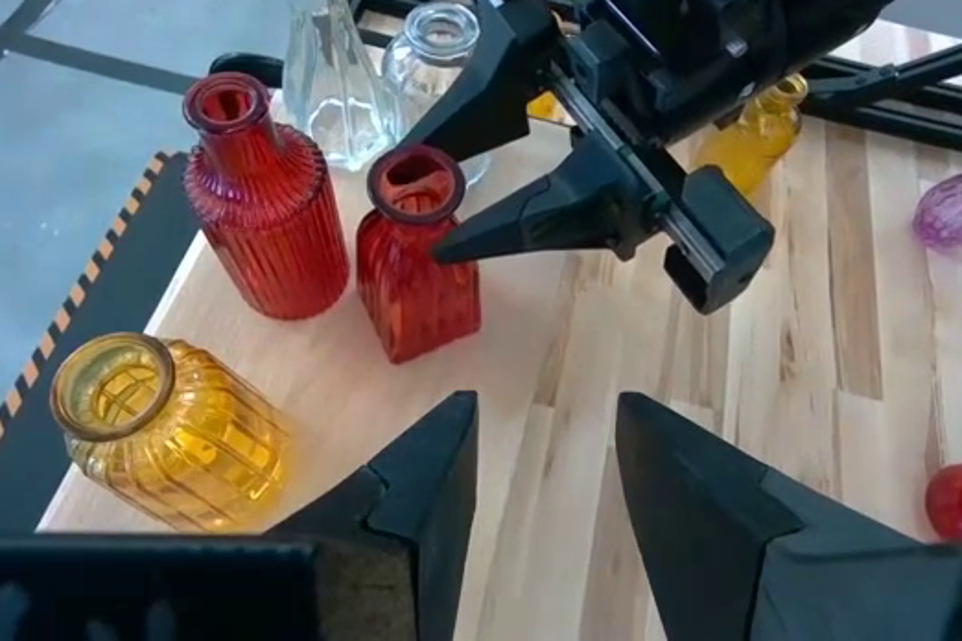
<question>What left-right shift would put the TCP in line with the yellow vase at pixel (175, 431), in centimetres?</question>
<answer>11.8 to the left</answer>
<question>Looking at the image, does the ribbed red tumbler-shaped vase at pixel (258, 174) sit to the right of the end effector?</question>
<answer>No</answer>
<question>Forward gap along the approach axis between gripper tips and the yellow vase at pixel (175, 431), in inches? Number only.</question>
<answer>2.9</answer>
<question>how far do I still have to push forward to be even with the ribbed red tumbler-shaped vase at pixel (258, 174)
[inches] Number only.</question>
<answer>5.5</answer>
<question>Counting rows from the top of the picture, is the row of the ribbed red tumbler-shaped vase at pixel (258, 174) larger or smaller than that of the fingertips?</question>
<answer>Smaller</answer>
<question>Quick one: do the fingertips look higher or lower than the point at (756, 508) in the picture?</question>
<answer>Higher</answer>
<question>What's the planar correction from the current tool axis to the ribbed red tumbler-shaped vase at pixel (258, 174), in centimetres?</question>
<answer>10.5 to the left / 2.8 up</answer>
